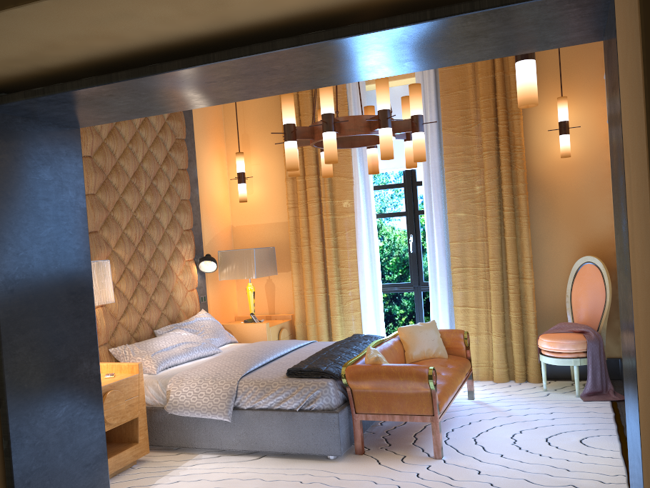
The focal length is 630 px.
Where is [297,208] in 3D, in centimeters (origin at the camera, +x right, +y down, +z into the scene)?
(-29, -37, 665)

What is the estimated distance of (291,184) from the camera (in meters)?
6.63

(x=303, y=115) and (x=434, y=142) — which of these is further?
(x=303, y=115)

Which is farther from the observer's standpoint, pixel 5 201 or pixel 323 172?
pixel 323 172

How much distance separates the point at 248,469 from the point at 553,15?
324 centimetres

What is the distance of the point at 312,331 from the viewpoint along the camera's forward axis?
655 cm

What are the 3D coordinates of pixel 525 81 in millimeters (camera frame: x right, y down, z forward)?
(884, -718, 2805)

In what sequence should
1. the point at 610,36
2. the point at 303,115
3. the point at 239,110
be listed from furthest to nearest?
the point at 239,110 > the point at 303,115 > the point at 610,36

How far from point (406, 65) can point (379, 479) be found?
2439mm

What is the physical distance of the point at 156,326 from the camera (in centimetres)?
560

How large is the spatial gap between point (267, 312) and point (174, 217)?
162cm

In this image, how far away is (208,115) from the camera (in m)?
6.82

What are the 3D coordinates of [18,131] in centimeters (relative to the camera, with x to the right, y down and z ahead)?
(-138, -50, 287)

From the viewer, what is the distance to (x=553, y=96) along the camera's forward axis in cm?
585

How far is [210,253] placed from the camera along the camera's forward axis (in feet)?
21.8

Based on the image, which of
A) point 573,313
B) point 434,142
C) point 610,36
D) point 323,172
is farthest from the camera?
point 434,142

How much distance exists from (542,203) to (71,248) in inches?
170

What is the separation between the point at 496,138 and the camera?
5858mm

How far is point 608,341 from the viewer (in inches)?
226

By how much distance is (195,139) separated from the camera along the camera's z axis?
6.53 metres

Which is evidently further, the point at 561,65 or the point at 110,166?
the point at 561,65

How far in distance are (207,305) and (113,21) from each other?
4.61 m

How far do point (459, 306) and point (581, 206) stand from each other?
56.8 inches
